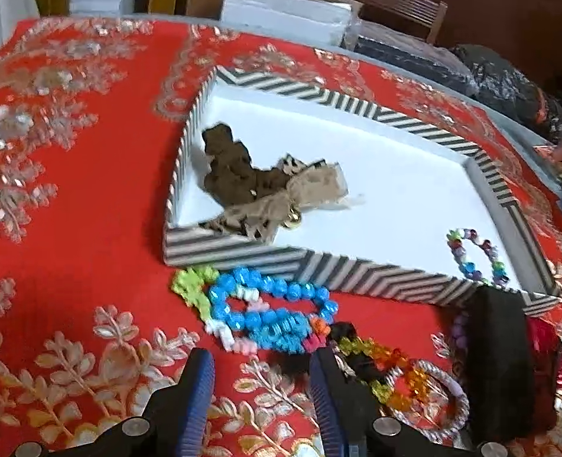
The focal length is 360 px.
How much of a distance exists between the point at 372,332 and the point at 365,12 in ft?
3.91

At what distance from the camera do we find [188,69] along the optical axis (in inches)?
15.97

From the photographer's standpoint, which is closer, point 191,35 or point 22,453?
point 22,453

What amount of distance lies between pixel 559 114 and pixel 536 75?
0.37 meters

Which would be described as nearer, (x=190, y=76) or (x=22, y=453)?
(x=22, y=453)

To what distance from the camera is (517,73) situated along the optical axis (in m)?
0.81

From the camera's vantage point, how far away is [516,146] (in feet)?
2.00

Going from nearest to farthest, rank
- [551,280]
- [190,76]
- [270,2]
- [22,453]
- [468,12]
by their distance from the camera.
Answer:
1. [22,453]
2. [551,280]
3. [190,76]
4. [270,2]
5. [468,12]

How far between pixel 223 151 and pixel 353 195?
0.12m

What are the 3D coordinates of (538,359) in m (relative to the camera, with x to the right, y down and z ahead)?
(0.217, 0.101, 0.232)

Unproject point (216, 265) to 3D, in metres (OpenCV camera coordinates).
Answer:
(-0.037, 0.021, 0.206)

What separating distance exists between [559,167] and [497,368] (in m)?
0.60

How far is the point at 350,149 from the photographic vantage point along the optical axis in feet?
1.17

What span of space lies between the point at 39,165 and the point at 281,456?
0.27m

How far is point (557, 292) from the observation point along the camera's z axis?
0.838ft

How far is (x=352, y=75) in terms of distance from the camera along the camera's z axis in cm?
53.4

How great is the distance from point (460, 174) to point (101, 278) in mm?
398

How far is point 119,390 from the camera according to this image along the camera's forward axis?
154 millimetres

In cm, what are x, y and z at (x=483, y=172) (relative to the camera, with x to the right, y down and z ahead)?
(24.4, -7.3, 38.9)

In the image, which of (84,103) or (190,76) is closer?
(84,103)

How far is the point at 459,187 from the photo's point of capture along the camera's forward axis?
0.38 meters

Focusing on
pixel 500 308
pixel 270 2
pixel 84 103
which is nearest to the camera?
pixel 500 308

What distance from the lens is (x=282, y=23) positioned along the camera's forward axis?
0.66 metres
